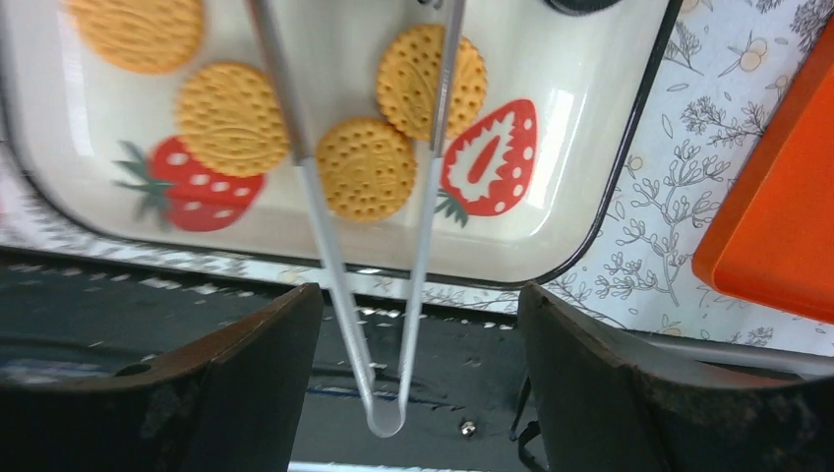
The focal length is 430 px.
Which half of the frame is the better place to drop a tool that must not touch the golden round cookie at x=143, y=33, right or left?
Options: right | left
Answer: right
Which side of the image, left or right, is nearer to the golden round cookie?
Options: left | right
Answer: left
